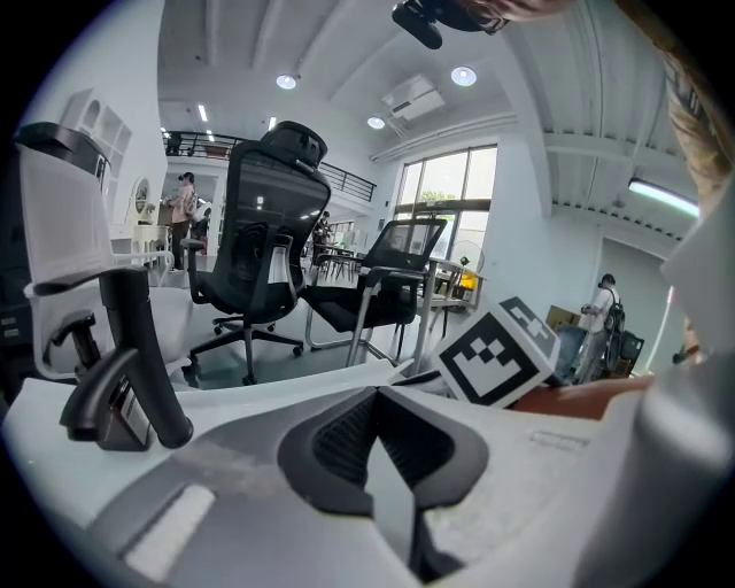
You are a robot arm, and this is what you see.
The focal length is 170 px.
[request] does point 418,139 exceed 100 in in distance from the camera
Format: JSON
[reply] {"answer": true}
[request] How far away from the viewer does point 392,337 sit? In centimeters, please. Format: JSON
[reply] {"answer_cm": 158.5}
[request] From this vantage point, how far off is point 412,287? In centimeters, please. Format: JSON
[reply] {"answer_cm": 84.4}
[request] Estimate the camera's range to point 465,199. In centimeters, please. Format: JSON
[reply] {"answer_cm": 356.0}
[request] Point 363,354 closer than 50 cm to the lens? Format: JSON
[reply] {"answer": false}
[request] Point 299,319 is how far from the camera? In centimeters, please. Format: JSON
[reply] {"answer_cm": 152.7}
